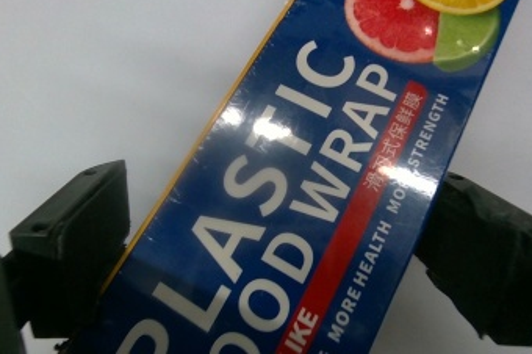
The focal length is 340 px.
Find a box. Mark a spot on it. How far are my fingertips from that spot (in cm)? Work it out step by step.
Where the fingertips would meet: at (257, 185), depth: about 11.2 cm
Box: at (262, 263), depth: about 7.2 cm
Ahead = object depth - fingertip depth = 7.2 - 11.2 = -4.0 cm
Right of the fingertips: about -0.2 cm
Down from the fingertips: about 1.4 cm
Distance = sqrt(ahead^2 + right^2 + down^2) = sqrt((-4.0)^2 + (-0.2)^2 + 1.4^2) = 4.2 cm
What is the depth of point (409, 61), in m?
0.081
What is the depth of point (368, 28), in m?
0.084
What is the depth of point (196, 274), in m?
0.072
